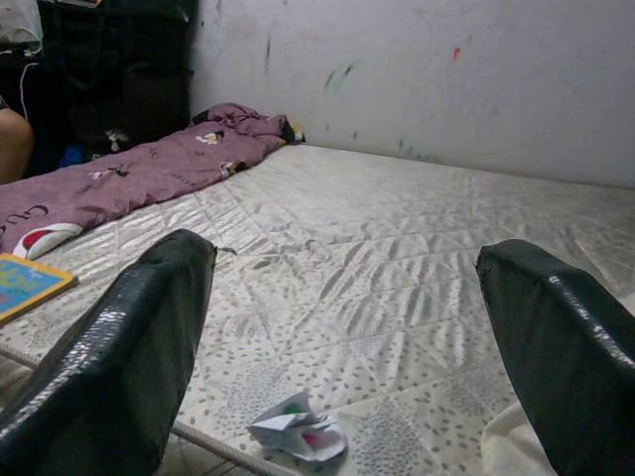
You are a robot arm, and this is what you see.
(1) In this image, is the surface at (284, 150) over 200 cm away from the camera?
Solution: No.
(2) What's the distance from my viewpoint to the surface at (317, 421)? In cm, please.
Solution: Around 38.7 cm.
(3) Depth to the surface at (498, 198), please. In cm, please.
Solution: Around 113.2 cm.
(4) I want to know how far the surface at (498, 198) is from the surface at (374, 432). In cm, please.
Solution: ~90.2 cm
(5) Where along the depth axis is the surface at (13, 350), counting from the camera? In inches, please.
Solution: Around 19.6 in.
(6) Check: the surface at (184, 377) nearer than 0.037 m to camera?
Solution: No.
